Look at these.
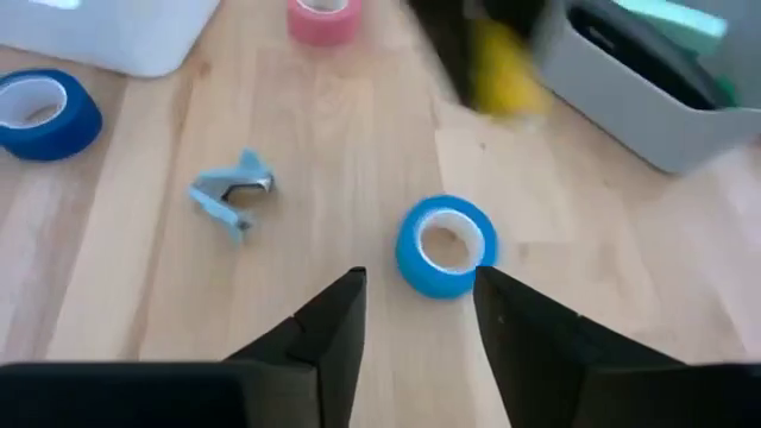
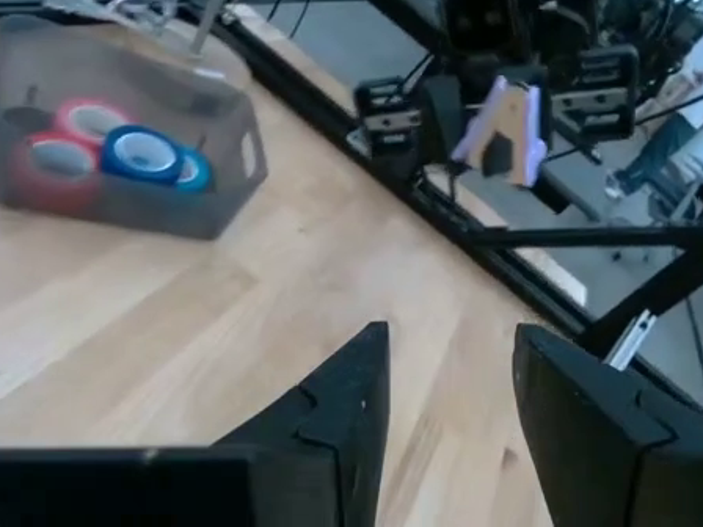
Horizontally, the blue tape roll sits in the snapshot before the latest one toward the left.
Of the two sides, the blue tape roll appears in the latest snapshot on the left.
